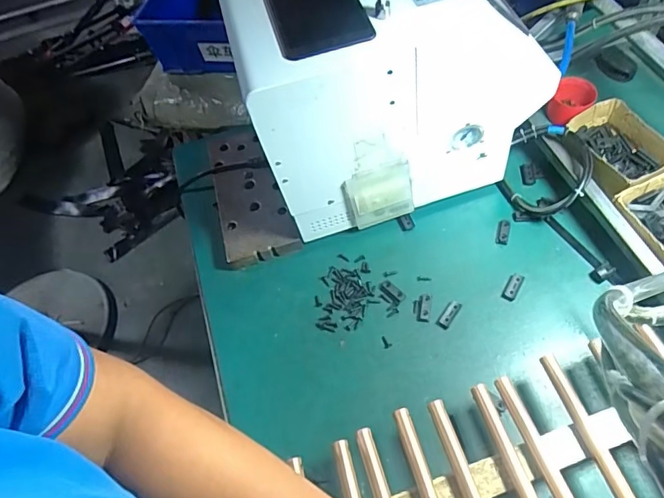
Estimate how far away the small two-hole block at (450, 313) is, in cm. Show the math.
Endpoints: (457, 301), (440, 327)
Physical size: about 3.8 cm
Size in the image = sqrt((457 - 440)^2 + (327 - 301)^2) = 31 px
Focal length: about 480 px
Distance from the camera = focal length * physical size / size in the image = 480 * 3.8 / 31 = 58.8 cm
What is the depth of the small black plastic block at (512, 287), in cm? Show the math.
Endpoints: (518, 274), (506, 300)
Physical size: about 3.7 cm
Size in the image = sqrt((518 - 506)^2 + (300 - 274)^2) = 29 px
Distance from the camera = focal length * physical size / size in the image = 480 * 3.7 / 29 = 61.2 cm
